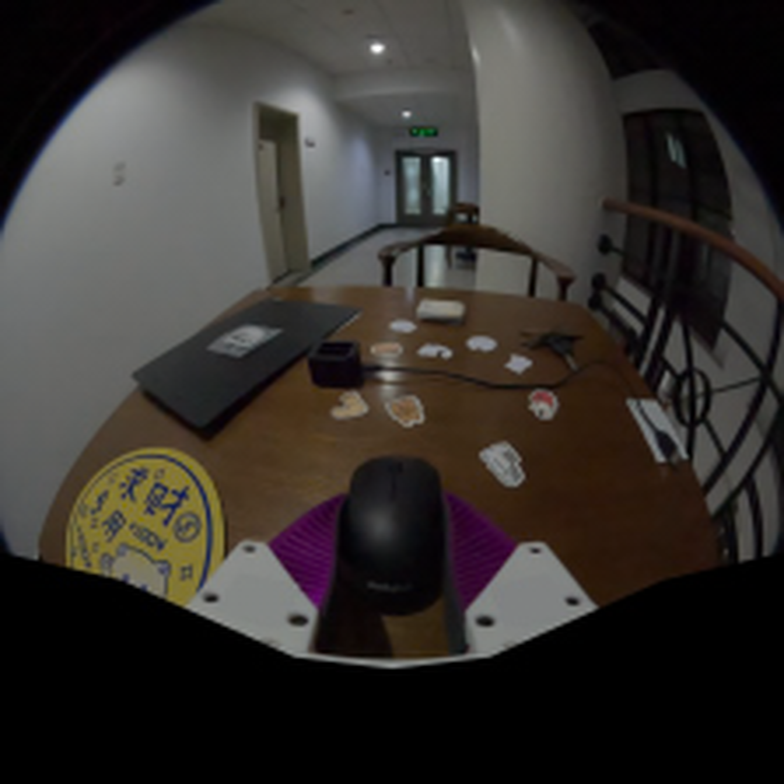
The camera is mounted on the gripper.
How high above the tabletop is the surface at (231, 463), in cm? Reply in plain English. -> Its height is 0.0 cm.
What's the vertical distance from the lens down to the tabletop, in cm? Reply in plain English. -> The camera is at 18.4 cm.
